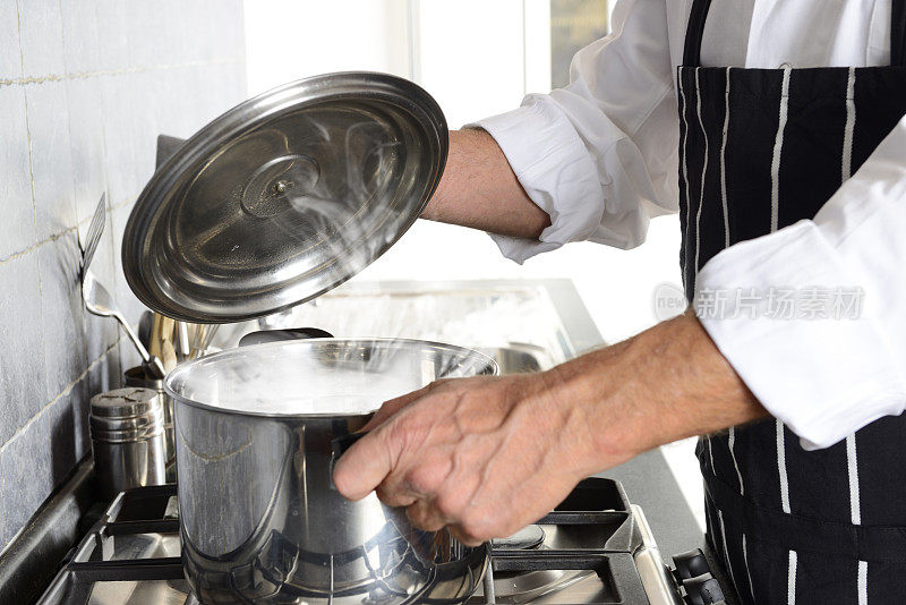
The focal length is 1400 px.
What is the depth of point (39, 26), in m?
1.218
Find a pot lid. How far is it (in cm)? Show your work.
Location: (283, 197)
Endpoints: (129, 286), (439, 109)
Span in the image = √((439 − 129)² + (286 − 109)²) = 357 px
Actual span ≈ 26.7 cm
Distance from the camera = focal length × actual span / span in the image = 1400 × 26.7 / 357 = 104.7 cm
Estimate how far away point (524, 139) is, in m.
1.265
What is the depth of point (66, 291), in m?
1.276
